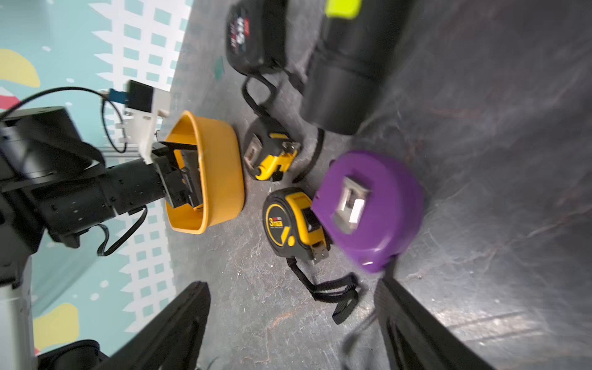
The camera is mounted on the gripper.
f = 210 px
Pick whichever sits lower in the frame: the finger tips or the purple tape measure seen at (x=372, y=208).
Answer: The finger tips
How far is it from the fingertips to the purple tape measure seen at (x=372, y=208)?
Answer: Around 6.0 cm
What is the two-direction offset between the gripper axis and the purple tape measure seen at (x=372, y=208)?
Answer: 4.4 cm to the right; 2.3 cm up
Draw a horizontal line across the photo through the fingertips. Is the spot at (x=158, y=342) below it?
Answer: Yes
